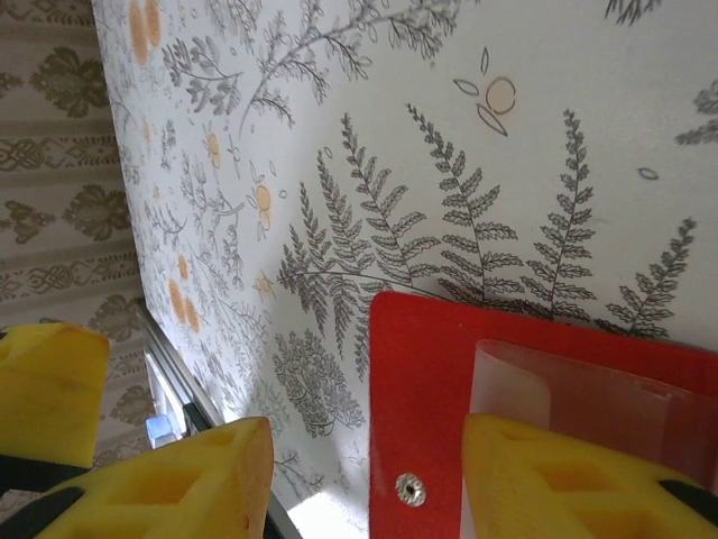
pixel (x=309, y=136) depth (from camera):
15cm.
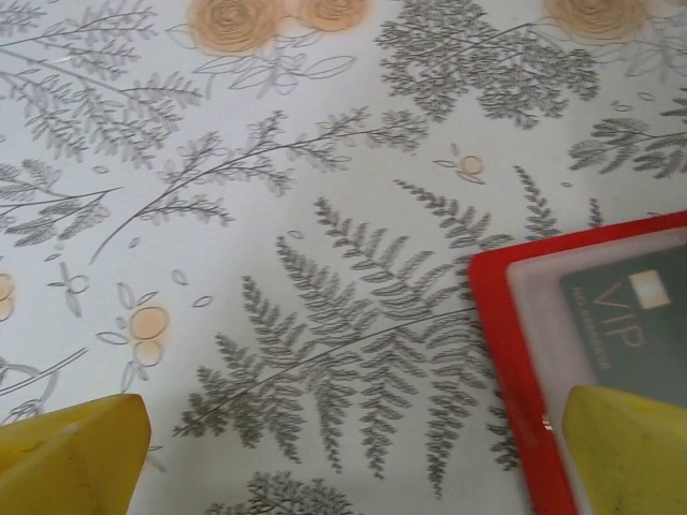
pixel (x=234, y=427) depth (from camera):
13cm.
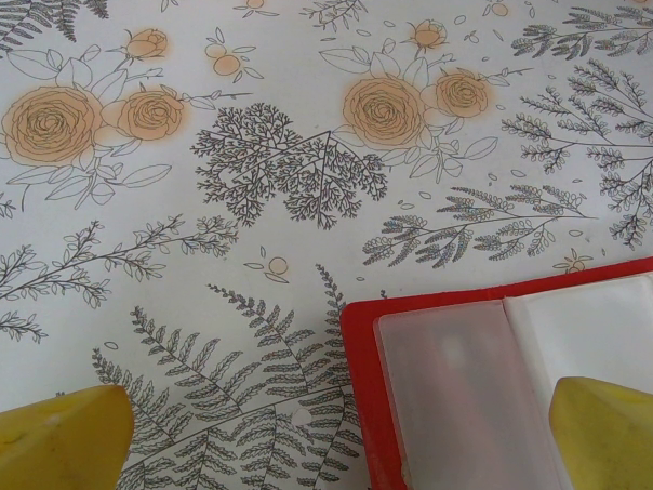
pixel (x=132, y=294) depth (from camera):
16cm.
